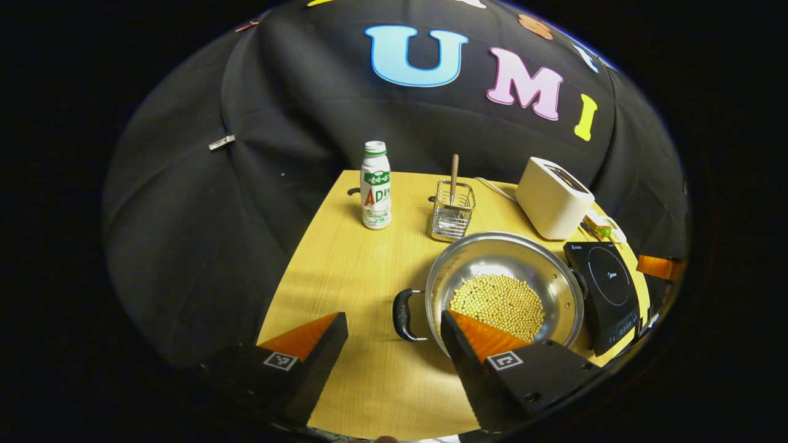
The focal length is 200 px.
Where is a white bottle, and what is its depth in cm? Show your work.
Location: (375, 186)
Endpoints: (360, 185), (390, 184)
Apparent size = √((390 - 360)² + (185 - 184)²) = 30 px
Real size ≈ 5.6 cm
Distance from the camera = focal length × real size / apparent size = 200 × 5.6 / 30 = 37.3 cm
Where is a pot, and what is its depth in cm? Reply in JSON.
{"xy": [505, 290], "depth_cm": 30.7}
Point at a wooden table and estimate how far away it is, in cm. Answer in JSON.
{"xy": [363, 277], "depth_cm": 33.3}
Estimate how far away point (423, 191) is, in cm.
56.5
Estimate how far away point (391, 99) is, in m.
0.534
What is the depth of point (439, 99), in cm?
53.3
